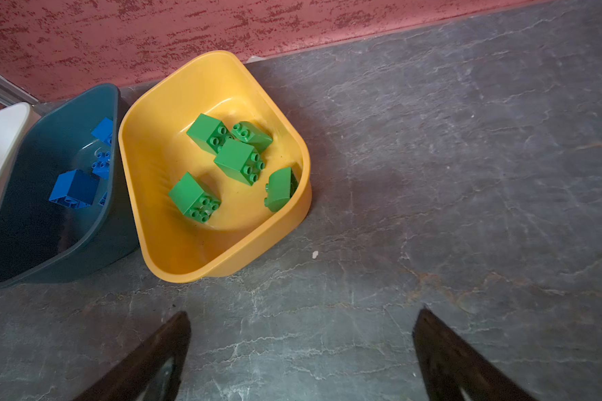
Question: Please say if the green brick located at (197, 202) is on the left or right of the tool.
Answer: Left

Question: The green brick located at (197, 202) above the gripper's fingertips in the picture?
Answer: Yes

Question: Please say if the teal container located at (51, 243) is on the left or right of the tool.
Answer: Left

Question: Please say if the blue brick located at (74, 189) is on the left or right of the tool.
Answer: Left

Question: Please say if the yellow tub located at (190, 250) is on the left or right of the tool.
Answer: Left

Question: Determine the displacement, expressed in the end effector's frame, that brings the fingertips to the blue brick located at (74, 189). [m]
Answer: Left 0.301 m, down 0.048 m and forward 0.223 m

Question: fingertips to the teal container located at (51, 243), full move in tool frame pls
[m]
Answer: Left 0.323 m, down 0.103 m and forward 0.184 m

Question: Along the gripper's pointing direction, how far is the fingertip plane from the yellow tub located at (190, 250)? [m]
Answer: 0.128 m

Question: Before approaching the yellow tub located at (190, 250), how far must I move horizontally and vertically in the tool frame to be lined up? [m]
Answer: Left 0.110 m and down 0.069 m

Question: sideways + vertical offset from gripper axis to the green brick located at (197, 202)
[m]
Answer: Left 0.105 m and down 0.029 m

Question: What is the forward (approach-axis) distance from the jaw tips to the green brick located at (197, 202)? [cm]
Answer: 15.3 cm

